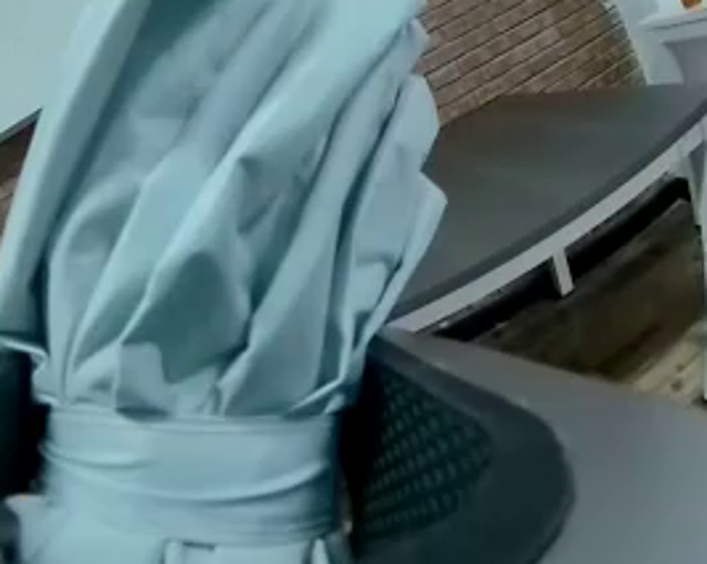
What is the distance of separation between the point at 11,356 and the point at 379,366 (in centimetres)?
7.0

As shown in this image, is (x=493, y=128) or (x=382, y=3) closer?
(x=382, y=3)

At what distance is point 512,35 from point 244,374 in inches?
60.53

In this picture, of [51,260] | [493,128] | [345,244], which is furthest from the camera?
[493,128]

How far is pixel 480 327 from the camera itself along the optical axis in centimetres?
165.6

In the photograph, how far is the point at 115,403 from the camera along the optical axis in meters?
0.07

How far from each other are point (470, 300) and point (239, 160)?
575 millimetres

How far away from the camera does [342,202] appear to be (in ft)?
0.26

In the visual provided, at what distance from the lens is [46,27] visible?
0.80 m

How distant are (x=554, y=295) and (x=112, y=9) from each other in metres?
1.78

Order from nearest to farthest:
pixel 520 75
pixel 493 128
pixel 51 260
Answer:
1. pixel 51 260
2. pixel 493 128
3. pixel 520 75

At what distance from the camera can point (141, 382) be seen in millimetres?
66

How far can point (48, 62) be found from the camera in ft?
2.80

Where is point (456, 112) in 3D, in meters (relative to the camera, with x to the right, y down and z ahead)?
(0.369, -0.531, 1.299)

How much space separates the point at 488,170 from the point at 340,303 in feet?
2.74

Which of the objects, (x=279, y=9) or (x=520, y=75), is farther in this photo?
(x=520, y=75)

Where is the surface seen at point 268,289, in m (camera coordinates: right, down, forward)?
(-0.015, 0.002, 0.074)

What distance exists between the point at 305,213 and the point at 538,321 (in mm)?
1677

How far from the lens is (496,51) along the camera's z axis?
1.25 meters

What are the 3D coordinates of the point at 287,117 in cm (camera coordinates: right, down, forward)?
(-1.1, -2.8, 6.6)

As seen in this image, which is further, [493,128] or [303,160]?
[493,128]

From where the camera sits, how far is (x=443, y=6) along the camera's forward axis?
1.16m

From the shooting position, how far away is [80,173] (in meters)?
0.06
